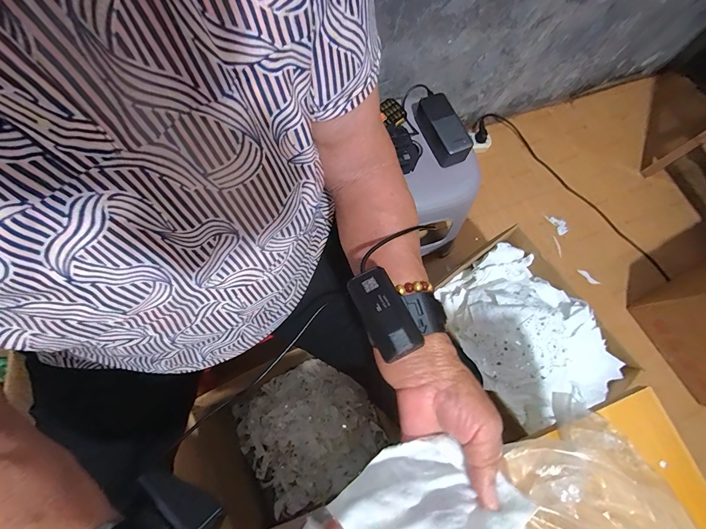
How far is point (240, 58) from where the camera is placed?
6.46 inches

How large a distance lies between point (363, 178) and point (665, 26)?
1116 millimetres

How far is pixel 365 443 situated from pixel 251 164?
58.0 cm

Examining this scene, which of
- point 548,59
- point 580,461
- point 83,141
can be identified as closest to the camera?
point 83,141

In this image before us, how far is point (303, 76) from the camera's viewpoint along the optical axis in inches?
7.58

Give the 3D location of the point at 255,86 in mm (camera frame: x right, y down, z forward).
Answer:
(-53, -97, 179)

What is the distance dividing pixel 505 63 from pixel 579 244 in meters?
0.51

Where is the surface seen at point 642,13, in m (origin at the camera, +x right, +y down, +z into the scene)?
(0.686, -0.595, 0.779)

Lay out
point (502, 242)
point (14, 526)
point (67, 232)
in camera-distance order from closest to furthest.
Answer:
1. point (67, 232)
2. point (14, 526)
3. point (502, 242)

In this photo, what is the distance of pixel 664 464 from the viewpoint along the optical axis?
31.3cm

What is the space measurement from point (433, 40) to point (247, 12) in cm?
65.0

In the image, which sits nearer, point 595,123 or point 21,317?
point 21,317

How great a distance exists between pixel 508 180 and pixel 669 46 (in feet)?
2.01

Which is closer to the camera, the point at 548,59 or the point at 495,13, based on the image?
the point at 495,13

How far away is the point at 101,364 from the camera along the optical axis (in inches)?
14.26

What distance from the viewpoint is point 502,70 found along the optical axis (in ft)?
2.68

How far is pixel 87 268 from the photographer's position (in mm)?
195

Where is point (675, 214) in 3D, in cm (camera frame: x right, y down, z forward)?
(90.3, -13.9, 92.0)

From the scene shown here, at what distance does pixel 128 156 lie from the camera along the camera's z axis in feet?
0.53

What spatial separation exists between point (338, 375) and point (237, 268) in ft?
1.32

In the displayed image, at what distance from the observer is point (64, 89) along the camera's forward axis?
0.13 metres

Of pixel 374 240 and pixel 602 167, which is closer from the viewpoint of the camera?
pixel 374 240

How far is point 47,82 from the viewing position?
0.13 meters
